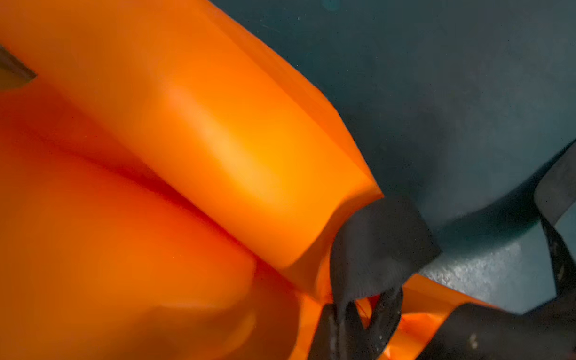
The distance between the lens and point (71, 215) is 10.2 centimeters.
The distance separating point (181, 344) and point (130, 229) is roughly 3.6 centimeters.
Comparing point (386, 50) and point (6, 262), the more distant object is point (386, 50).
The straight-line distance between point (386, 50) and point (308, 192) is 14.2 centimeters.
